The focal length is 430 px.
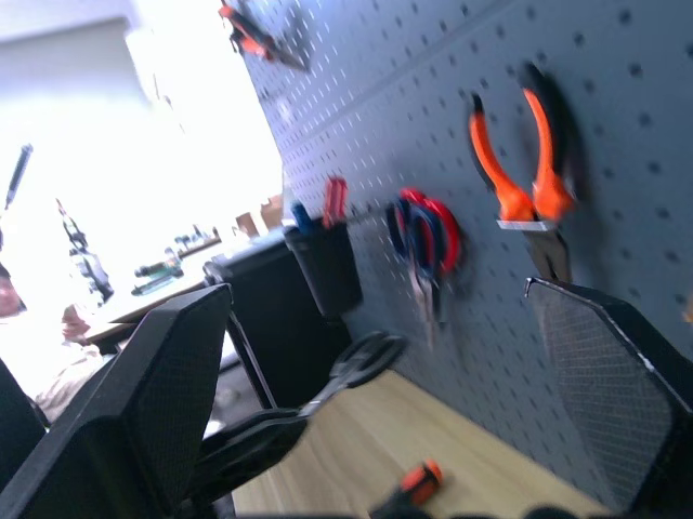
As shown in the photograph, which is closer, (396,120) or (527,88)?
(527,88)

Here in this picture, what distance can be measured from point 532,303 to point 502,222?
0.188 metres

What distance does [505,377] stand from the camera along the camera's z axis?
0.408 metres

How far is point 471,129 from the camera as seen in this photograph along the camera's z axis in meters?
0.278

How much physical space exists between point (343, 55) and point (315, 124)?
149mm

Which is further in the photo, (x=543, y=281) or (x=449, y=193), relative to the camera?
(x=449, y=193)

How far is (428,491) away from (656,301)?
0.309 m

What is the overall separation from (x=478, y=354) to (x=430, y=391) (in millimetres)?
203

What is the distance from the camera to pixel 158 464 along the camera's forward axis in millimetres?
67

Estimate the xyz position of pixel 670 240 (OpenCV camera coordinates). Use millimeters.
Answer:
(171, -12, 217)

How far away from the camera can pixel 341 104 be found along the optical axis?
46.8cm

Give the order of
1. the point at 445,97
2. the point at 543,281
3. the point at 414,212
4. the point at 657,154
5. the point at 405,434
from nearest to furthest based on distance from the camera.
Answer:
the point at 543,281
the point at 657,154
the point at 445,97
the point at 414,212
the point at 405,434

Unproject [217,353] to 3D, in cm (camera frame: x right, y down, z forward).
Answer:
(-2.7, 2.0, 9.3)

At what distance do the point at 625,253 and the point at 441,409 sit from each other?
39.1 centimetres

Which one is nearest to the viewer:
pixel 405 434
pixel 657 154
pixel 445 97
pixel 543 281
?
pixel 543 281

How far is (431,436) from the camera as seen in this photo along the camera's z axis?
1.754ft

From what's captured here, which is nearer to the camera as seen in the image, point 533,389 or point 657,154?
point 657,154

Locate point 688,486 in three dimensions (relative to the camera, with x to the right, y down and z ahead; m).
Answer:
(0.050, 0.032, 0.061)

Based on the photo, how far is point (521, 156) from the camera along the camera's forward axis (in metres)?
0.274

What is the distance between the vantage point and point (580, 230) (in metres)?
0.258

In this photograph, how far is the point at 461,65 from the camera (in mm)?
291

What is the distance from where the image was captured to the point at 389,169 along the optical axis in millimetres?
434
